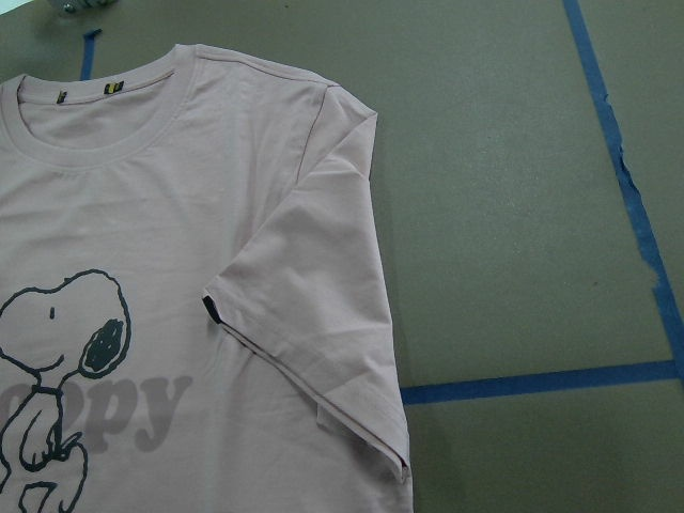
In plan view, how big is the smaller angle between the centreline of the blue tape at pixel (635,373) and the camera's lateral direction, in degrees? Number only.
4
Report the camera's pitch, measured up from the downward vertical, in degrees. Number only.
24
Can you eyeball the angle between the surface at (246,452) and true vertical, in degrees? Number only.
90
